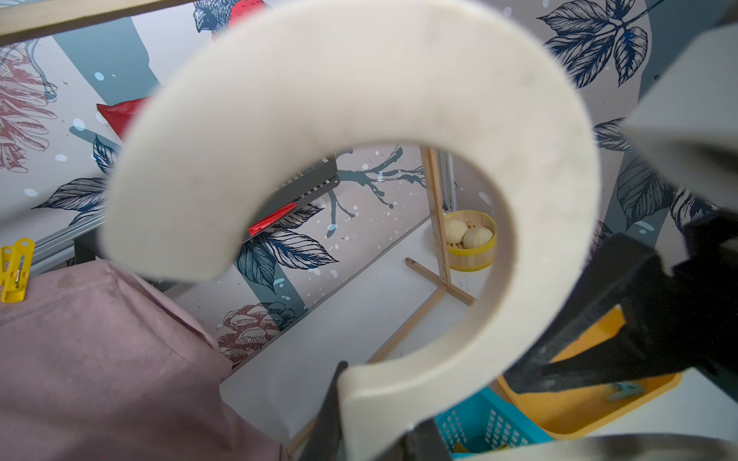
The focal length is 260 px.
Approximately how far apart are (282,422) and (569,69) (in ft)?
2.746

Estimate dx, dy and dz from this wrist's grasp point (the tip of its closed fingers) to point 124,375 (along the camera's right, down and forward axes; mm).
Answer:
(-288, 117, 211)

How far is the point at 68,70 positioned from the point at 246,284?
0.454 m

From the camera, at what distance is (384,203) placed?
81.2cm

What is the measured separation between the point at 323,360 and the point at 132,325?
0.372 metres

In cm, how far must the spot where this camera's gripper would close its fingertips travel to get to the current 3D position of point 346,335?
56.1

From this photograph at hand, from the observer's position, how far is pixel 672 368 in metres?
0.112

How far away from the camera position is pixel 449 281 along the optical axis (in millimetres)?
614

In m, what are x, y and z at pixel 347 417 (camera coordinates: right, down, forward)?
(-0.005, 0.046, 0.066)

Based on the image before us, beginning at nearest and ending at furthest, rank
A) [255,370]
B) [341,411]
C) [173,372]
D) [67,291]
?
[341,411] → [67,291] → [173,372] → [255,370]

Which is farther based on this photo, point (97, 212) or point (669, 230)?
point (669, 230)

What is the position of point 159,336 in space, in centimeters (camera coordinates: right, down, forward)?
(-27.4, 13.7, 34.1)

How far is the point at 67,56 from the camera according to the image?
0.368 meters

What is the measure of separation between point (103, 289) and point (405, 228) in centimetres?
73.1

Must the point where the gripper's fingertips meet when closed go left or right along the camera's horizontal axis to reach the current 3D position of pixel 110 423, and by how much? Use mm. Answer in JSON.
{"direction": "left", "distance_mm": 277}

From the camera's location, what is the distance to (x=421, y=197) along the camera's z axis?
89.2cm

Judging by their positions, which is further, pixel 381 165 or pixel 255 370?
pixel 381 165

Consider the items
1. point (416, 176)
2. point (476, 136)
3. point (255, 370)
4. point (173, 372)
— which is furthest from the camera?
point (416, 176)

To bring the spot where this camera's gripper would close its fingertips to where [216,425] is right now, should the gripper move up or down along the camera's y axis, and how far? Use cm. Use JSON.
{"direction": "down", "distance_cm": 23.4}

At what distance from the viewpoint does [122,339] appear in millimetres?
306

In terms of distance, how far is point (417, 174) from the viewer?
0.858m

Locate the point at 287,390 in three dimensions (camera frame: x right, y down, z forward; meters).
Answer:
(-0.172, 0.333, 0.556)

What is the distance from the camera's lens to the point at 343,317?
2.175 feet

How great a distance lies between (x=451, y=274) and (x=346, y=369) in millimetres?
642

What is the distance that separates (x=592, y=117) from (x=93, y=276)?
80.5 cm

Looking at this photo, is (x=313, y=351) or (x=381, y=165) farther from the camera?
(x=381, y=165)

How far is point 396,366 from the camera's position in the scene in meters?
0.071
